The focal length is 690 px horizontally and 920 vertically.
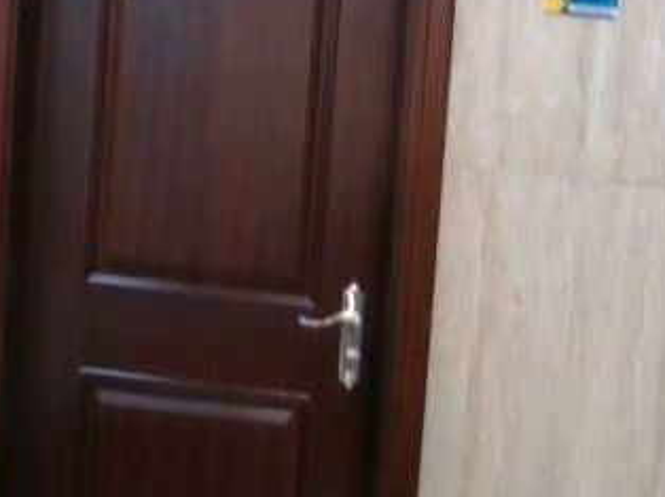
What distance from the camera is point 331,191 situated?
4.153 feet

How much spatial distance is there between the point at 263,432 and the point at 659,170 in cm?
74.3

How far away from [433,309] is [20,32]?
0.777 meters

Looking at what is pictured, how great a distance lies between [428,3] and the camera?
1197mm

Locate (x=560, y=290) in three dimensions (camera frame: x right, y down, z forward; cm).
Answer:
(37.4, 5.7, 121.3)

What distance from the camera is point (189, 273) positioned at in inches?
48.52

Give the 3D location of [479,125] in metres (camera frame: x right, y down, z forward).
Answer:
(0.239, -0.149, 1.215)

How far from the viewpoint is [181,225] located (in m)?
1.235

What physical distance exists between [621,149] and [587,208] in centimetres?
9.1

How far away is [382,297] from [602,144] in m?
0.404

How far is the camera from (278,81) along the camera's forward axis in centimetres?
126.6

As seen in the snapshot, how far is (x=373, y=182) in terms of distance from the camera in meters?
1.273

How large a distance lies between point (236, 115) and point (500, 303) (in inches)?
20.49

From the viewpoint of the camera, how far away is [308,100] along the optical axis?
1.270 meters

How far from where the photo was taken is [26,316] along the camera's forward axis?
3.898 ft

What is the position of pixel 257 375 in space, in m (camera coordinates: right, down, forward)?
(-0.137, 0.174, 1.236)

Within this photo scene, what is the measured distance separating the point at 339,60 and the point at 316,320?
351 millimetres

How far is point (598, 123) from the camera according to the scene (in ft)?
4.058
